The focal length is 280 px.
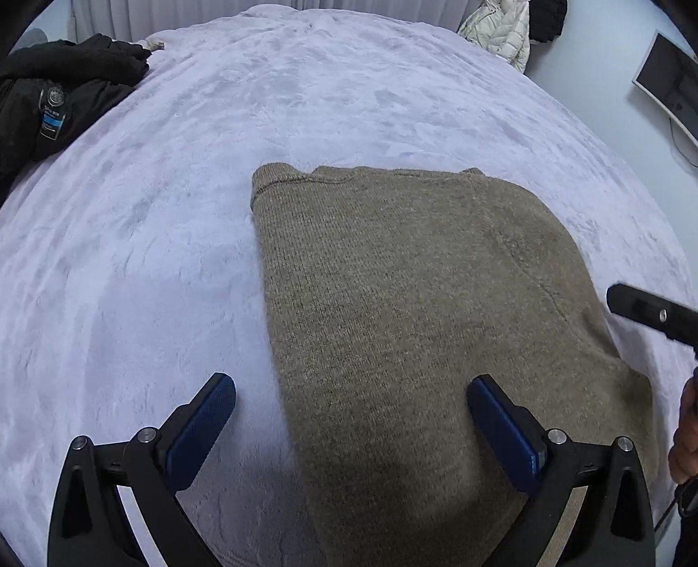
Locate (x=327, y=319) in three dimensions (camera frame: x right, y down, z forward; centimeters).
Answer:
(-0.9, 1.5, 11.6)

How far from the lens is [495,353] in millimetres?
115

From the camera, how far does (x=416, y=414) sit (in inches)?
3.90

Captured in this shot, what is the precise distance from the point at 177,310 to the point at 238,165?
4.75 inches

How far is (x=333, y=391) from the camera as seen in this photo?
101 mm

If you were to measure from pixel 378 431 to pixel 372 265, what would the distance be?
2.94 inches

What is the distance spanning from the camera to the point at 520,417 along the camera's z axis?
75 millimetres

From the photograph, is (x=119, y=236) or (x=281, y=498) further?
(x=119, y=236)

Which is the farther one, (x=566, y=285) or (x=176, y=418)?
(x=566, y=285)

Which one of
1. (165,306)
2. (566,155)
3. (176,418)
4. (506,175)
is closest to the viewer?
(176,418)

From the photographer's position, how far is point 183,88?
25.6cm

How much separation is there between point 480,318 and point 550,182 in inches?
9.44

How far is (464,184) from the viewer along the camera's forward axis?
0.577 feet

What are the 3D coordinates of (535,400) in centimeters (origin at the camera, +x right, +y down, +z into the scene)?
(9.0, 5.5, 10.4)

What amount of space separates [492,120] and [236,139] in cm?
30.2

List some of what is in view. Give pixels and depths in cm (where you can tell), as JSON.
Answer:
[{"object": "brown knitted sweater", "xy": [406, 312], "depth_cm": 12.1}, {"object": "cream puffer jacket", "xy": [497, 25]}, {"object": "lilac plush bedspread", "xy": [175, 211], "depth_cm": 16.5}, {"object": "monitor", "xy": [675, 89]}]

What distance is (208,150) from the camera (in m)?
0.196

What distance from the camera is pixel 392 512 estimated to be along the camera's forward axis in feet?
0.259
